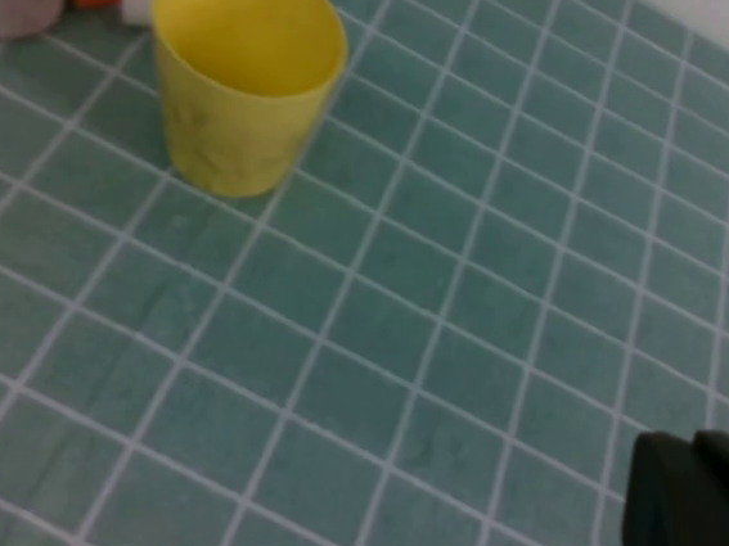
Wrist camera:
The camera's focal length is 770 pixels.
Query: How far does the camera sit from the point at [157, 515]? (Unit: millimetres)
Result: Depth: 299 mm.
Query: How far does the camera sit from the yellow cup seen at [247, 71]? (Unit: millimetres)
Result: Depth: 383 mm.
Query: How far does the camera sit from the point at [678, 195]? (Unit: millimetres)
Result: Depth: 480 mm.
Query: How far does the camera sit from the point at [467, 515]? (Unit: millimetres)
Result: Depth: 336 mm.
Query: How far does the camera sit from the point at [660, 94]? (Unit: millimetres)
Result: Depth: 524 mm.
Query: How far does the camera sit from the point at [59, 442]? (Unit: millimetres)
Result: Depth: 300 mm.
